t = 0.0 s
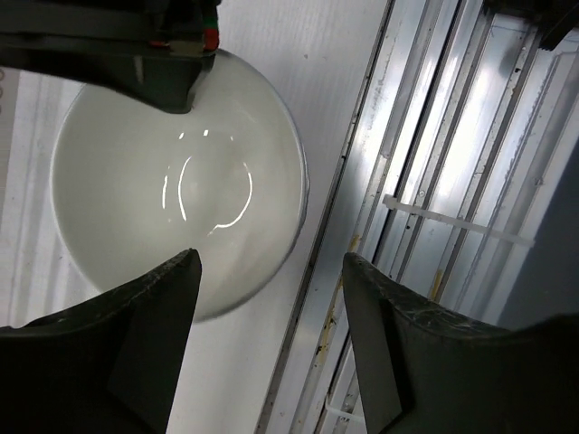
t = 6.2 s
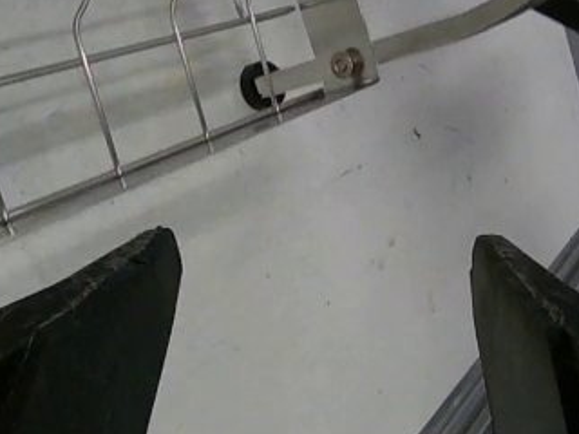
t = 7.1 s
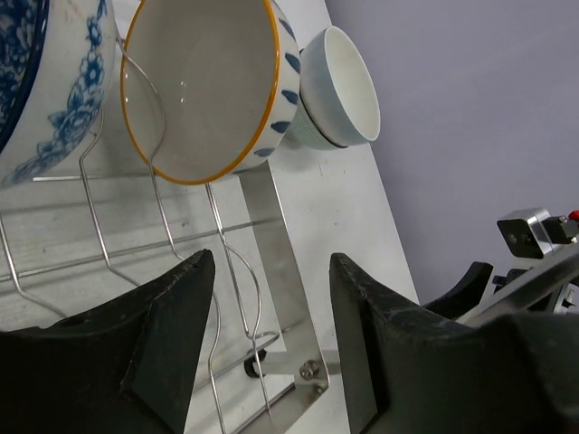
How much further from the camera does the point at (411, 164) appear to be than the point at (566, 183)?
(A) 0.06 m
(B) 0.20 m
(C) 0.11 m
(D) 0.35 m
C
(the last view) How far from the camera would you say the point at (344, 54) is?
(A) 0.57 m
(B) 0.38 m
B
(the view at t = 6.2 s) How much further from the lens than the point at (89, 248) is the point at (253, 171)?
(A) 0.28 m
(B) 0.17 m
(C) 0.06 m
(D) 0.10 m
C
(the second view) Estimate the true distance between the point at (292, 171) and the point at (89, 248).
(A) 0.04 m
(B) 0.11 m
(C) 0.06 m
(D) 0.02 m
B
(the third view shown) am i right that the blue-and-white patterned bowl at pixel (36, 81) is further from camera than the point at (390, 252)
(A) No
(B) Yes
A
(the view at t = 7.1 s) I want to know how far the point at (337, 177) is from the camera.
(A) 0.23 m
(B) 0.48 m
B
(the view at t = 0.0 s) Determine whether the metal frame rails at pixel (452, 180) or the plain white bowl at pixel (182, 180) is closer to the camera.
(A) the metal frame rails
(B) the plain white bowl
B
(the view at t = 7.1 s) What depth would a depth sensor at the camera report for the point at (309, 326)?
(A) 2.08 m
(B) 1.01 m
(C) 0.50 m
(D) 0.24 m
D
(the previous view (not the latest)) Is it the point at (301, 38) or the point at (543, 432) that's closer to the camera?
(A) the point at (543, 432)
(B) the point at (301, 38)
A
